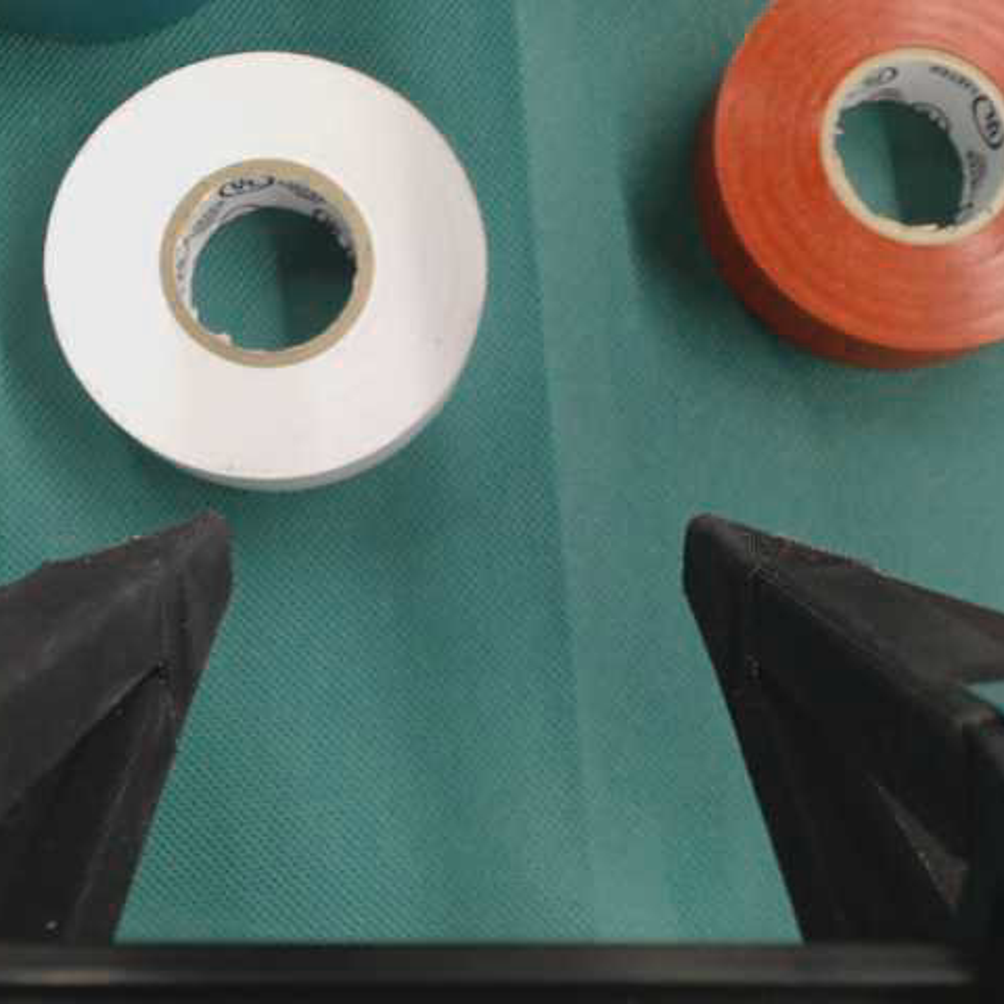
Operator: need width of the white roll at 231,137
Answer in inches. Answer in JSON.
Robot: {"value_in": 3.0}
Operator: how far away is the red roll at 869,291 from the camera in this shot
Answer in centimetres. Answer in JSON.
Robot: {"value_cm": 23.1}
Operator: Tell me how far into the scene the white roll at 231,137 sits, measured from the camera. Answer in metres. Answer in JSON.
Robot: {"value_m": 0.231}
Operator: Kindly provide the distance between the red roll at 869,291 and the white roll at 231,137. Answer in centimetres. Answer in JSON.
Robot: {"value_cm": 11.4}
